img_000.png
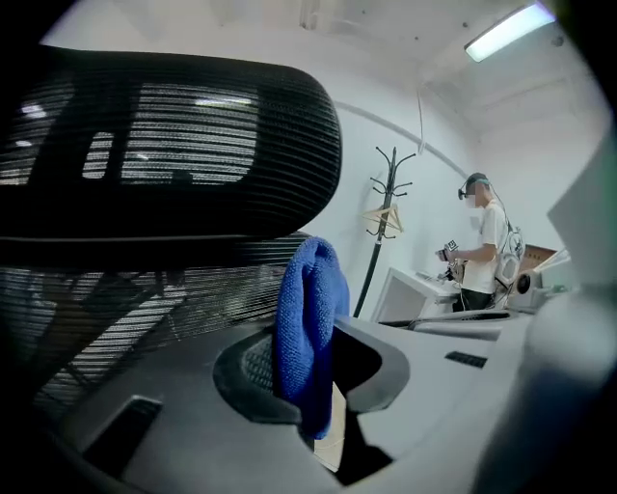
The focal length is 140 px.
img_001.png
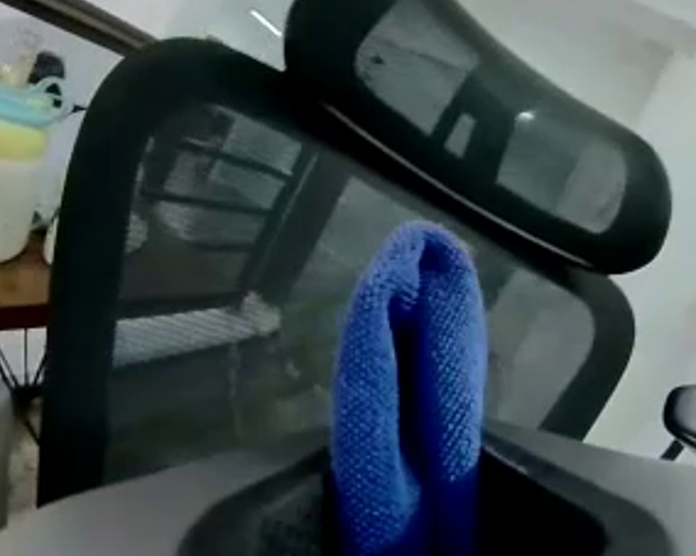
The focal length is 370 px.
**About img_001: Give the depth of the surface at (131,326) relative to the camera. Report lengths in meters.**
Approximately 0.24 m.

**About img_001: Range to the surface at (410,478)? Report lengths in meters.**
Approximately 0.08 m.

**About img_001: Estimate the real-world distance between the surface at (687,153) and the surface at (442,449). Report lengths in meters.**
Approximately 1.58 m.

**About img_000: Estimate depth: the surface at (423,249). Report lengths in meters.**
Approximately 1.35 m.

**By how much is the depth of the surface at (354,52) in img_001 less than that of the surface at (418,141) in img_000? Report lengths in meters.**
0.91 m.

